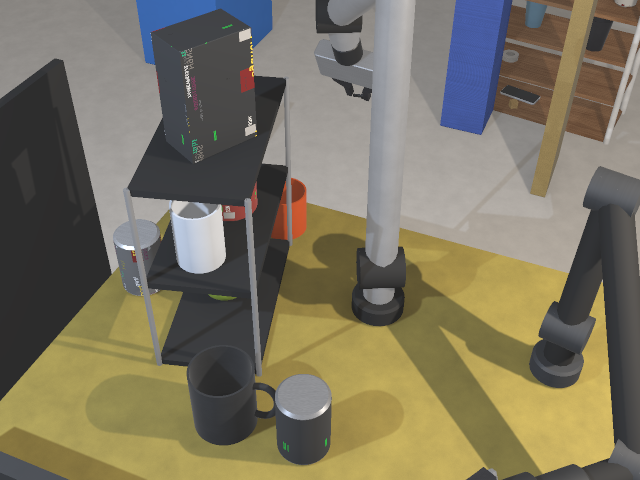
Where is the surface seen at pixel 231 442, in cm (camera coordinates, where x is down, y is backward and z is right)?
(27.9, -111.3, -12.2)

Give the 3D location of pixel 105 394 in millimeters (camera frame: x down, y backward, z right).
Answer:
(226, -1179, -313)

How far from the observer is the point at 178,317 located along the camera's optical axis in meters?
1.280

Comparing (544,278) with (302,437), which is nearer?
(302,437)

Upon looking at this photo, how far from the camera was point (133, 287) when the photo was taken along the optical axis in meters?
1.313

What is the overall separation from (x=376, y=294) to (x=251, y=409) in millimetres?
280

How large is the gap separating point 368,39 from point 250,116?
2474 millimetres

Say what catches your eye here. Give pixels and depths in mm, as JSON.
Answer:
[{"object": "can", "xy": [303, 418], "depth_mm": 1021}, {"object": "mug", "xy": [198, 235], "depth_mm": 1076}]

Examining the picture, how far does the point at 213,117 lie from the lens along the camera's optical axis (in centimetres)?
102.1

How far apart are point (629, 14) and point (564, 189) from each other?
0.595 m

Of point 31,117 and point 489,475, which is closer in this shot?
point 489,475

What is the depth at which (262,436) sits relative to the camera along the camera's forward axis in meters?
1.127

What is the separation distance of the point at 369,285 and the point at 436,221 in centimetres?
133.7

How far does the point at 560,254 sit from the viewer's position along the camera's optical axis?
2421 millimetres

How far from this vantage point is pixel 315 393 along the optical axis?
104.7cm

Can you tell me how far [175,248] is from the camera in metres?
1.120

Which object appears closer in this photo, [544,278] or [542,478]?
[542,478]

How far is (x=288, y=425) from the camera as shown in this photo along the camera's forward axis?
1.037 m
